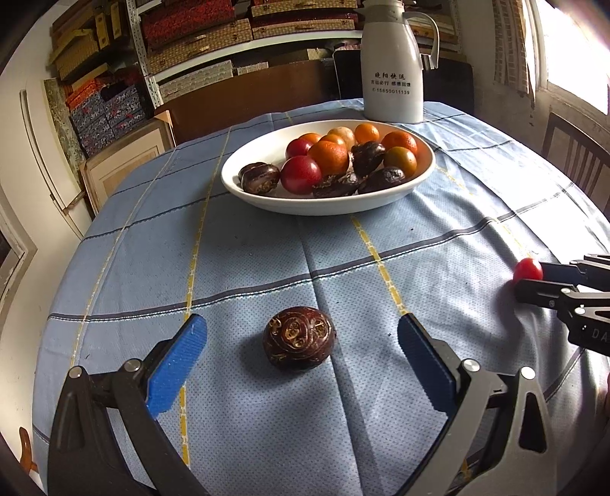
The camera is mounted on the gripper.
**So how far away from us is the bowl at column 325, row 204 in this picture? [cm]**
Depth: 17.7 cm.

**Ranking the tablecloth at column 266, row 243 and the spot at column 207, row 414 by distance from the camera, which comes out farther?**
The tablecloth at column 266, row 243 is further away.

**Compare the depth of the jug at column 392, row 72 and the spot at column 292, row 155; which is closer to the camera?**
The spot at column 292, row 155.

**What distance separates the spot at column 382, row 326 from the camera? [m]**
Maybe 0.138 m.

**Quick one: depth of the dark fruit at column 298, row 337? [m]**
0.122 m from the camera.

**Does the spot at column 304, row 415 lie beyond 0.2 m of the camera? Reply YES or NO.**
NO

